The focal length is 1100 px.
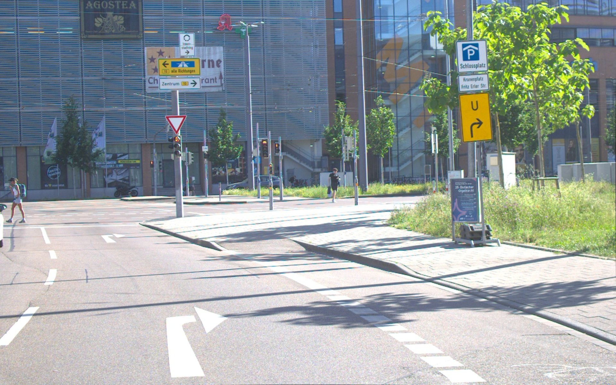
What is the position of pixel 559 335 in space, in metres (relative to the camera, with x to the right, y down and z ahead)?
(2.40, 1.38, 10.41)

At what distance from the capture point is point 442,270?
17304 millimetres

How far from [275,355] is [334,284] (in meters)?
6.37

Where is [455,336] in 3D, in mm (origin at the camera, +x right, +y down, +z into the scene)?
(1442, 1407, 10572)

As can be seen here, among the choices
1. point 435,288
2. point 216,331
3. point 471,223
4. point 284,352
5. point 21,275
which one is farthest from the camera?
point 471,223

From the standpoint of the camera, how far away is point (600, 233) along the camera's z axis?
72.2ft

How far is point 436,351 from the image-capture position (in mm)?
9556

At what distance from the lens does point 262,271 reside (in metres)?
18.2

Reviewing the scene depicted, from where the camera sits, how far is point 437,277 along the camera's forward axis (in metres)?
16.5

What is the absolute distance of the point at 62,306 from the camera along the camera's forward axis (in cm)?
1327

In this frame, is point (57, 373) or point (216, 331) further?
point (216, 331)

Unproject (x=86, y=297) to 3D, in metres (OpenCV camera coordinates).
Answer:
(-2.87, 1.42, 14.41)

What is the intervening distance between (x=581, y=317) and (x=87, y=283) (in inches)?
307

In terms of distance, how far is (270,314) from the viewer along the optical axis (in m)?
12.2

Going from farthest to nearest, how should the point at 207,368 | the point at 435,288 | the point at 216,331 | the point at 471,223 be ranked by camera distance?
1. the point at 471,223
2. the point at 435,288
3. the point at 216,331
4. the point at 207,368

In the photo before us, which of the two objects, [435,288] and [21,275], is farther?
[21,275]

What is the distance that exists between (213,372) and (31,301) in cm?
611

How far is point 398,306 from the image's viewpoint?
12996 mm

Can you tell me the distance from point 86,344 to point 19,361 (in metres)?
1.15

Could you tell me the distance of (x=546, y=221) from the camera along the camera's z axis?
2280cm

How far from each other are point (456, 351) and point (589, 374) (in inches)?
58.1

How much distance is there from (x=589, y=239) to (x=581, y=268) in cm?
432
